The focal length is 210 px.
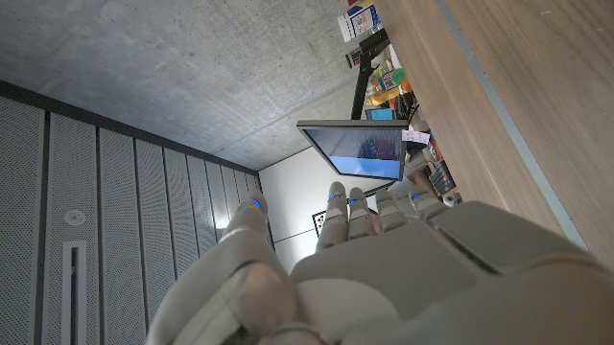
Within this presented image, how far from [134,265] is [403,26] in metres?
1.547

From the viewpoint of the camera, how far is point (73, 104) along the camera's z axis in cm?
118.6

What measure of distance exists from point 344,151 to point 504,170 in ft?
2.110

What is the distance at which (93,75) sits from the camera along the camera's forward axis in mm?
1073

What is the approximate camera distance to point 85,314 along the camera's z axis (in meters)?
0.943

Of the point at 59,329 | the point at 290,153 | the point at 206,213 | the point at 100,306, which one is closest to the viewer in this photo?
the point at 59,329

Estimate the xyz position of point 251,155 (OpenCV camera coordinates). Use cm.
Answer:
(-62.4, -28.1, 236.2)

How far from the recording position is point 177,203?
1.559 m

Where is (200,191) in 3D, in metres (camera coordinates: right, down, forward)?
(-0.899, 0.062, 1.786)

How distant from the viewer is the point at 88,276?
0.996m

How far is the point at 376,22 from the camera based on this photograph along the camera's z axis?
975 mm

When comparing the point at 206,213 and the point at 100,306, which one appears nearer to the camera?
the point at 100,306

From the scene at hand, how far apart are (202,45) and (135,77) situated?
16.11 inches

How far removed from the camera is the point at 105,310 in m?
1.003

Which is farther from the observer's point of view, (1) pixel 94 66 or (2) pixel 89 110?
(2) pixel 89 110

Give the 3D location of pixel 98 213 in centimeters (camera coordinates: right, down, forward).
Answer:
(-110.1, 14.5, 111.7)

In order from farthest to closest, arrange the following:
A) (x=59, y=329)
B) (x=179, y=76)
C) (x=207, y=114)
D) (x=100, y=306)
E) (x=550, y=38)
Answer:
(x=207, y=114) → (x=179, y=76) → (x=100, y=306) → (x=59, y=329) → (x=550, y=38)

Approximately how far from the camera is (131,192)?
4.272ft

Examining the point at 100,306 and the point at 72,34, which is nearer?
the point at 72,34

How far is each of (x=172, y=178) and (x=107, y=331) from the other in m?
0.898

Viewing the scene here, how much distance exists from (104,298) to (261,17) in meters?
1.467

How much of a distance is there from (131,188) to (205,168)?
2.183ft

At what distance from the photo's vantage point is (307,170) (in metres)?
2.524
